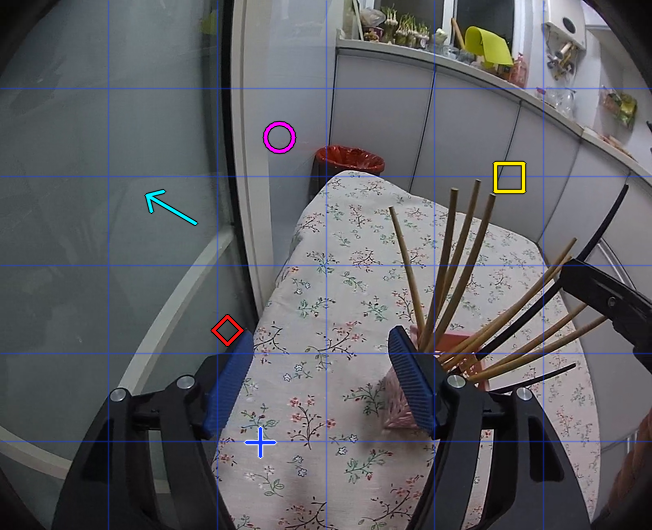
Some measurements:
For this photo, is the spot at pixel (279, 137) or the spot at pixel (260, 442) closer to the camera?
The spot at pixel (260, 442)
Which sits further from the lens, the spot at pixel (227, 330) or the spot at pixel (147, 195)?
The spot at pixel (227, 330)
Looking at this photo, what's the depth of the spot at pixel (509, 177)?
Approximately 0.843 m
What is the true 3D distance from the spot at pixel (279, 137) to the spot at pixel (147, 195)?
Approximately 0.495 m
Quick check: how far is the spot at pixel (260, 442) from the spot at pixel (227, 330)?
Approximately 0.145 m
